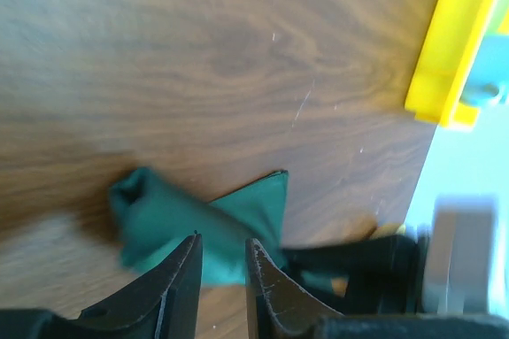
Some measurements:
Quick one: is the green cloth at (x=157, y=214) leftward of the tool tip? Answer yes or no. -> Yes
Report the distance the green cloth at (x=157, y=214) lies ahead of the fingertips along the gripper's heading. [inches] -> 0.8 in along the approach axis.
